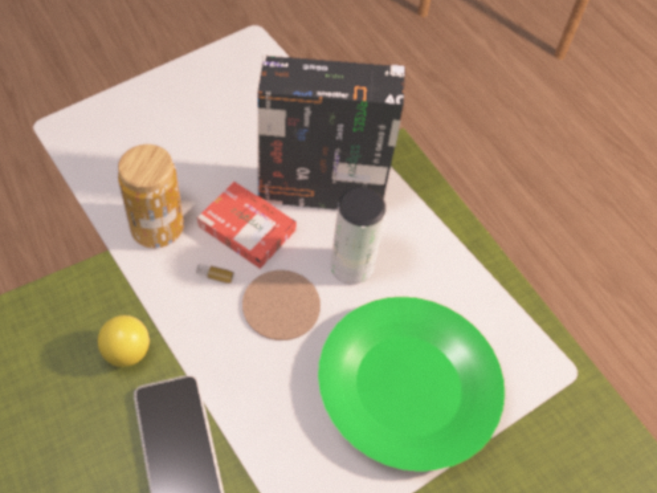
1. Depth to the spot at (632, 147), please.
2054 millimetres
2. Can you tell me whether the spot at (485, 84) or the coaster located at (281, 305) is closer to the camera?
the coaster located at (281, 305)
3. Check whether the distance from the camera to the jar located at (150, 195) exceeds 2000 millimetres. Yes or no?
no
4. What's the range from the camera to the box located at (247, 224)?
1014 millimetres
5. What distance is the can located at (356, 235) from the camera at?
910 millimetres
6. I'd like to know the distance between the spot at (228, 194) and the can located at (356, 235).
210 millimetres
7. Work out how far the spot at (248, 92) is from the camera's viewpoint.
1163 millimetres
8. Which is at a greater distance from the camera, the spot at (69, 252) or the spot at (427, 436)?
the spot at (69, 252)
